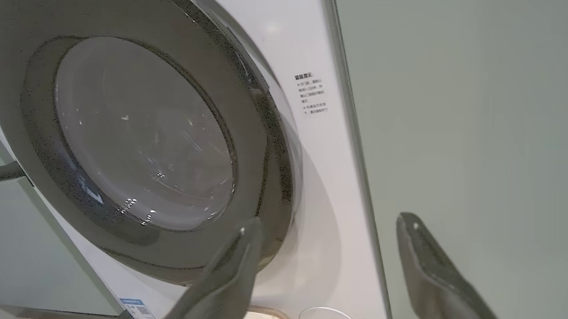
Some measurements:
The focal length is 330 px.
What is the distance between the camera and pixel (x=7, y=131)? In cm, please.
53.6 centimeters
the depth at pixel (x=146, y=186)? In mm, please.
607 millimeters
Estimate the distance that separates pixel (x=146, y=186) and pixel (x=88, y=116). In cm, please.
14.1 centimeters
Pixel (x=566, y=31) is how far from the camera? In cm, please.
27.1 centimeters
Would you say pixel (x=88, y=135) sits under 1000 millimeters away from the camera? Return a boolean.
true
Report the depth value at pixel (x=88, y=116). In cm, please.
55.0 centimeters
